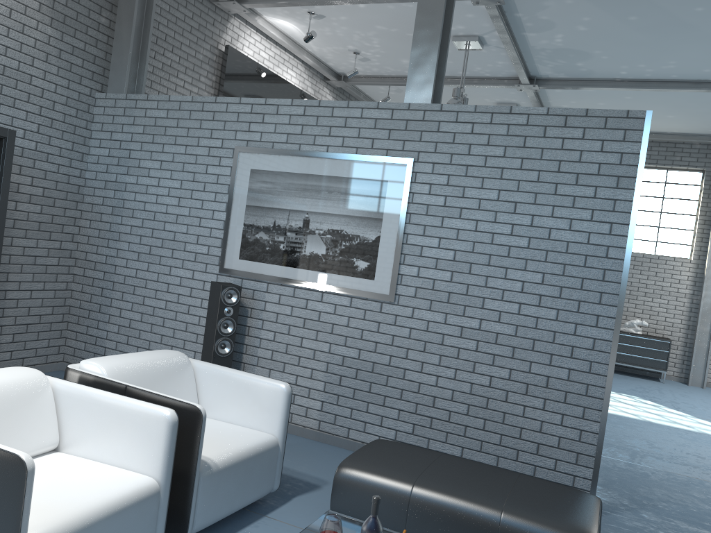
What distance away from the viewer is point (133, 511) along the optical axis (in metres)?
2.39

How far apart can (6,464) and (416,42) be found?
3.60 meters

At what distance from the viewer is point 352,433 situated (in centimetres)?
441

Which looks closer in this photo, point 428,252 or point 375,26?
point 428,252

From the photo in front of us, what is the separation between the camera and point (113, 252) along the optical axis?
17.5 feet

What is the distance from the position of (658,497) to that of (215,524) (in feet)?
10.1

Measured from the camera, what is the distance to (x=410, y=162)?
14.0ft

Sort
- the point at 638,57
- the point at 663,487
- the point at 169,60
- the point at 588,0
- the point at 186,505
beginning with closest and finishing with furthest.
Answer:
the point at 186,505 < the point at 663,487 < the point at 588,0 < the point at 169,60 < the point at 638,57

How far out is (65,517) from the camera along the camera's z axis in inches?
83.6

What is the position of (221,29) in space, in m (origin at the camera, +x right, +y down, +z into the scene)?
(-1.51, -2.67, 6.93)

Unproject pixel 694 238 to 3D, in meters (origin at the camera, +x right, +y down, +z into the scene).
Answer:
(5.60, -0.46, 10.17)

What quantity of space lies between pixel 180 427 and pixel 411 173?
2366mm

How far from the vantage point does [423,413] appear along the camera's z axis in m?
4.21

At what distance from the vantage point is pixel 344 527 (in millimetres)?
2510

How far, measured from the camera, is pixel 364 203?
174 inches

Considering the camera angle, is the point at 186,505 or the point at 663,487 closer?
the point at 186,505

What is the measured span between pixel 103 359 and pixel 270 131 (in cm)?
230

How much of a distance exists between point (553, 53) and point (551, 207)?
157 inches

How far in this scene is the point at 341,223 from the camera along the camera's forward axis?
4476 mm

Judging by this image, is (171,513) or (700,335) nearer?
(171,513)

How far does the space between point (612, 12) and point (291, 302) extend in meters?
4.16

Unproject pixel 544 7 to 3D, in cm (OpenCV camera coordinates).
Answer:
(184, -251, 597)

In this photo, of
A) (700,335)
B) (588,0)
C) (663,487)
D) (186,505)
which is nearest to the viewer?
(186,505)
